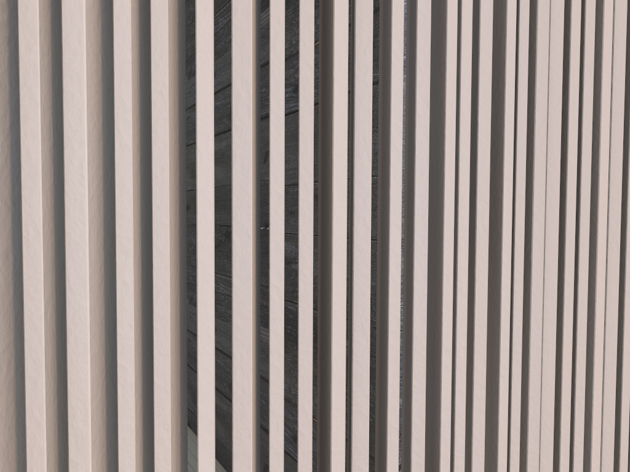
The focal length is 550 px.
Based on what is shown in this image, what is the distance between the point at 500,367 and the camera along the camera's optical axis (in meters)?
0.58

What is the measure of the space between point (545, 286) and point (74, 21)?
0.53 meters

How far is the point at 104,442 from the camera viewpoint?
0.40 metres

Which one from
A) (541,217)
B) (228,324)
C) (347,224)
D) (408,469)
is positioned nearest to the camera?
(408,469)

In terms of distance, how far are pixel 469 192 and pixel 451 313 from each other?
12 cm

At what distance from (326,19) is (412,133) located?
0.44 ft

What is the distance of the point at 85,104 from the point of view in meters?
0.37

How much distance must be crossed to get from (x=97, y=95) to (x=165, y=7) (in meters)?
0.08

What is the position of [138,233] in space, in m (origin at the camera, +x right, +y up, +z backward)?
(-0.13, 0.00, -0.40)

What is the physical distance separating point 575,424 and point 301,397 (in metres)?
0.38

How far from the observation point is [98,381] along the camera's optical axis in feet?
1.27

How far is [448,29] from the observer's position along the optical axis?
1.71 ft

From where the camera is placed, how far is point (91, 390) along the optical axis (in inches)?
14.9

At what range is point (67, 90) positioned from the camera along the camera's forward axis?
37cm

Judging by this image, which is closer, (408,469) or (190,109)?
(408,469)

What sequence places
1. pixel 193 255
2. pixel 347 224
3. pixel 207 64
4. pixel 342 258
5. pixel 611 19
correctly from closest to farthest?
1. pixel 207 64
2. pixel 342 258
3. pixel 611 19
4. pixel 347 224
5. pixel 193 255

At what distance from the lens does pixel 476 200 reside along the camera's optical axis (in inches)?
22.0

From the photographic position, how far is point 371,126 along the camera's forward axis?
18.9 inches

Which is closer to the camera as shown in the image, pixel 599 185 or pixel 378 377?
pixel 378 377

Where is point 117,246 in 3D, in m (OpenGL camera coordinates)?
(-0.14, -0.01, -0.38)

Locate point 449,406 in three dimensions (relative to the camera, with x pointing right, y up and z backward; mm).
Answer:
(133, -169, -539)

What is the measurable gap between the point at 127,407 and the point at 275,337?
0.41ft

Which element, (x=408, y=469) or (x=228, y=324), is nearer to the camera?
(x=408, y=469)
